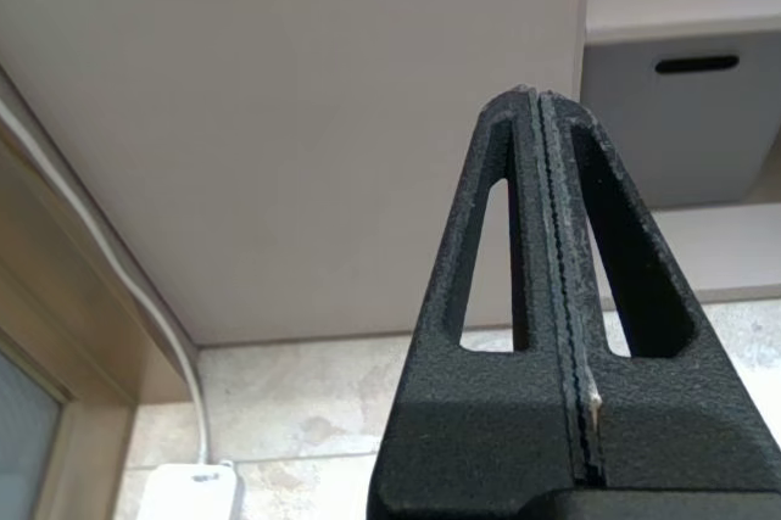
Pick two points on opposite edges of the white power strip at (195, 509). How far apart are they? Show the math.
Actual size: about 10.1 cm
Edges: (139, 508), (238, 511)
Apparent size = sqrt((238 - 139)^2 + (511 - 508)^2) = 99 px
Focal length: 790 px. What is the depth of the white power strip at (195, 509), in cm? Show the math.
Depth = focal length * actual size / apparent size = 790 * 10.1 / 99 = 80.6 cm
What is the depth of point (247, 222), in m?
0.693
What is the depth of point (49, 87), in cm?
54.3
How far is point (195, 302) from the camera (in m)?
0.793
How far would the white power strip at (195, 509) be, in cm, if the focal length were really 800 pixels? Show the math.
Depth = focal length * actual size / apparent size = 800 * 10.1 / 99 = 81.6 cm
